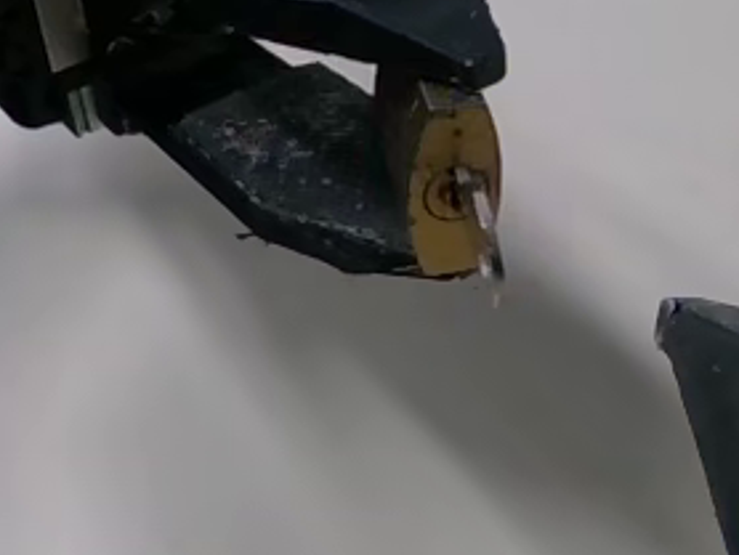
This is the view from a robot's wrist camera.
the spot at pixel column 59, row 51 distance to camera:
16.0 centimeters
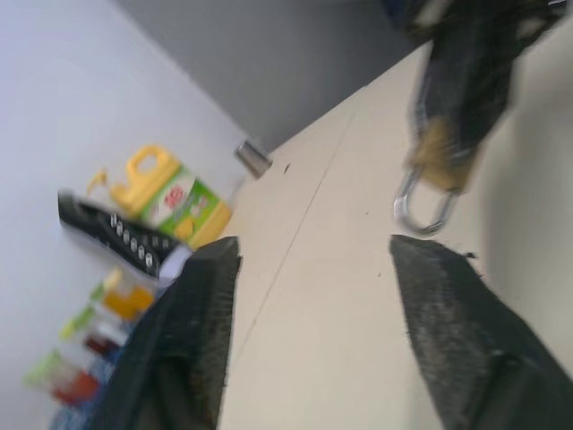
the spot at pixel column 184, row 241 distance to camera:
64.0 centimeters
